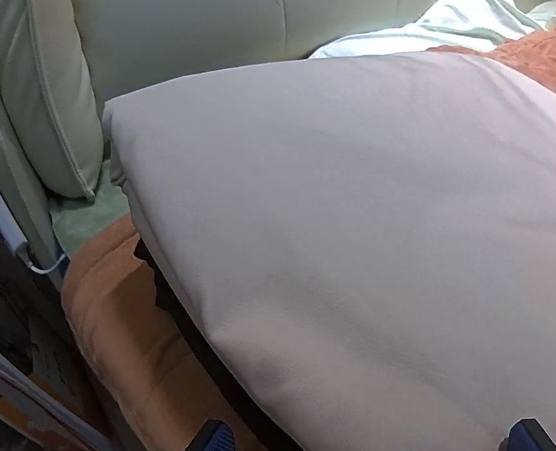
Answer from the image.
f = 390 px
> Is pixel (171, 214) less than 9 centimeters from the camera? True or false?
false
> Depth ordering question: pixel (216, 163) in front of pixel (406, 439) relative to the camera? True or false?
false
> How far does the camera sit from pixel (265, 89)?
Somewhere near 20.3 centimeters.
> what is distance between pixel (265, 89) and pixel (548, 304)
approx 17.0 centimeters
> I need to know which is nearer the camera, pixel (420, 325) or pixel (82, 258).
Looks like pixel (420, 325).
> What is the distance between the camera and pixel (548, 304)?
Roughly 11.3 centimeters from the viewpoint.
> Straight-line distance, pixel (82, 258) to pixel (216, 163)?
The distance is about 18.4 centimeters.
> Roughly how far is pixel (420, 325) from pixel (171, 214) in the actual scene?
9.7 centimeters or so.
